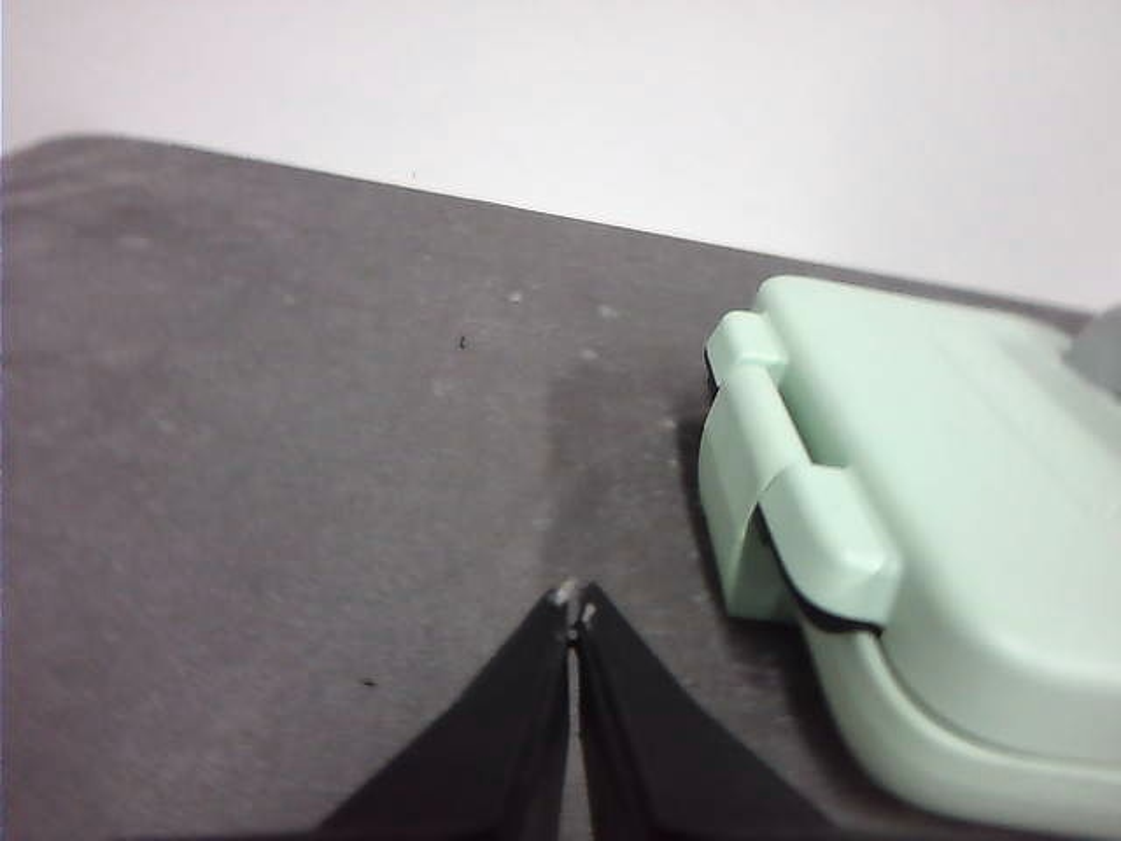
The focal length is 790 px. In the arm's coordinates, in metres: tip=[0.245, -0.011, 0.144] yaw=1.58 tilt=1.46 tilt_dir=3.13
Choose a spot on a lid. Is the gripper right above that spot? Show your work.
Lid: pixel (943, 512)
Spot straight below the gripper: below the picture
Gap right in the picture ≈ 0.116 m
Gap up in the picture ≈ 0.103 m
Picture right, in the arm's axes = (cos(yaw), sin(yaw)) = (cos(1.58), sin(1.58)) = (-0.009, 1.000)
Picture up, in the arm's axes = (-sin(yaw), cos(yaw)) = (-1.000, -0.009)
Move = gap right · picture right + gap up · picture up = 0.116 · (-0.009, 1.000) + 0.103 · (-1.000, -0.009) = (-0.104, 0.115) m
Goal = tip + move = (0.245, -0.011) + (-0.104, 0.115) = (0.141, 0.104) m
Distance to move = √((-0.104)² + 0.115²) = 0.155 m
Lined up (within 0.02 m)? 0.155 ≥ 0.02, so no
